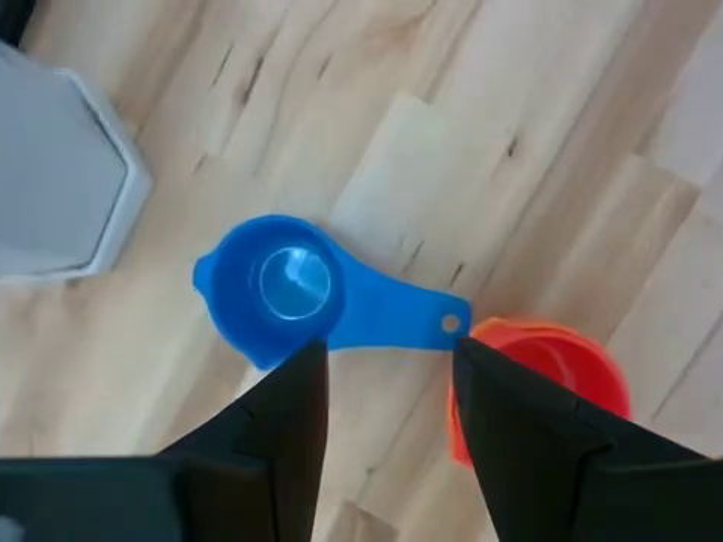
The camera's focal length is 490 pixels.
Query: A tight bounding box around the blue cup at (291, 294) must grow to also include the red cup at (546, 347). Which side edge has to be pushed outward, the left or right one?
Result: right
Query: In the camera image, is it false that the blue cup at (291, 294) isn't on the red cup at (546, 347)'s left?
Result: yes
